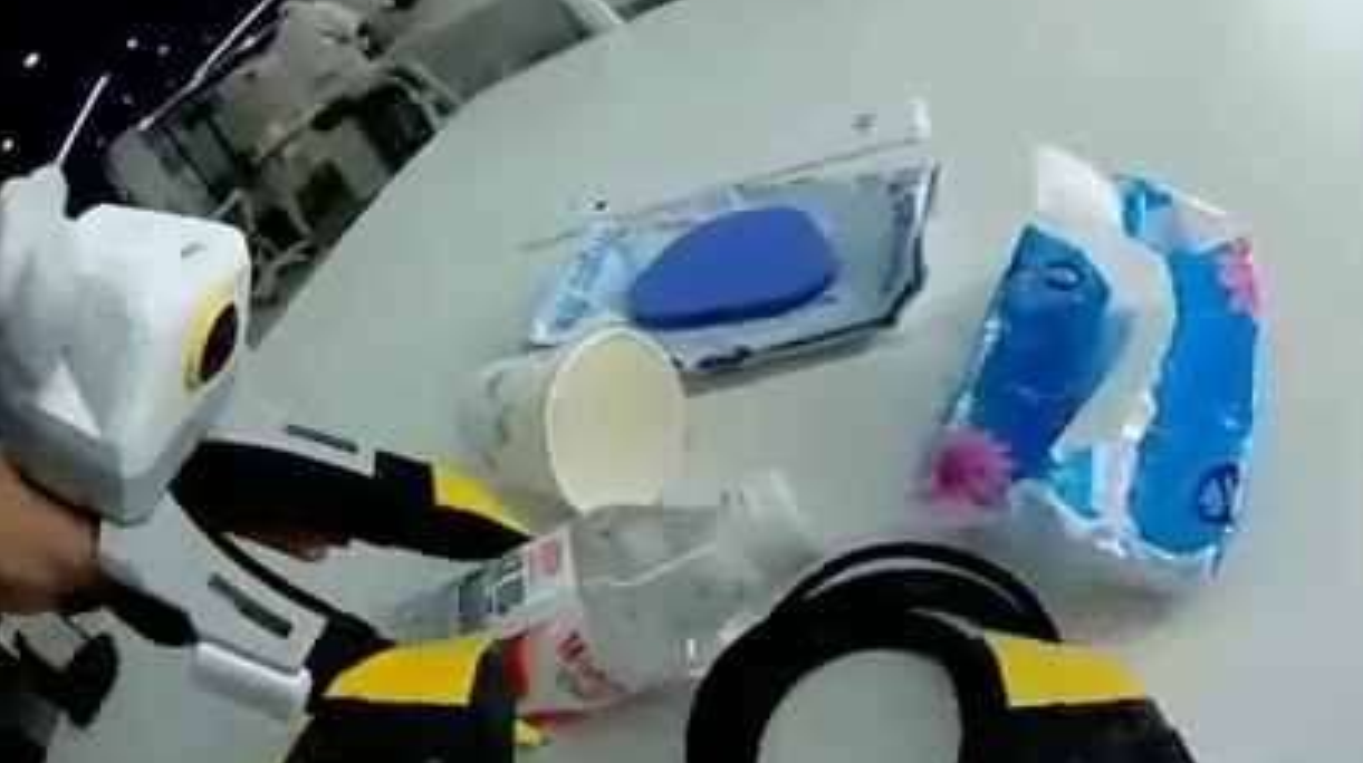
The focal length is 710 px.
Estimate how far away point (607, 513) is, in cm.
22.8
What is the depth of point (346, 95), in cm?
301.8
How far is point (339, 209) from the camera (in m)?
3.969
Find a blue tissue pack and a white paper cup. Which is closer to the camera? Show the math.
Blue tissue pack: at (1100, 419), depth ≈ 16.4 cm
White paper cup: at (577, 419), depth ≈ 26.3 cm
Depths: 16.4 < 26.3
Answer: blue tissue pack
